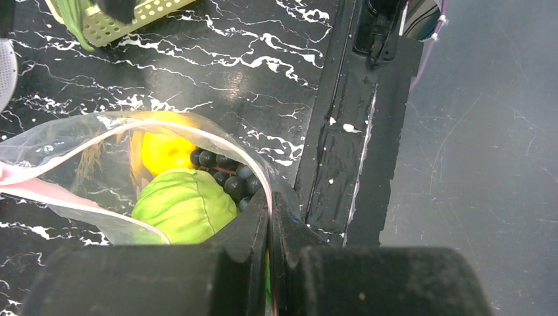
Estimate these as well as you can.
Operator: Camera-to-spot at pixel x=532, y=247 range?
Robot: Around 451 mm
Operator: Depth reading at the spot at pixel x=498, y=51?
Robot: Around 489 mm
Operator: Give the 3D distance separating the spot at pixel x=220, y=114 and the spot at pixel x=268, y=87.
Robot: Around 90 mm
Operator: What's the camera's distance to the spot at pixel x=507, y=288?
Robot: Around 440 mm
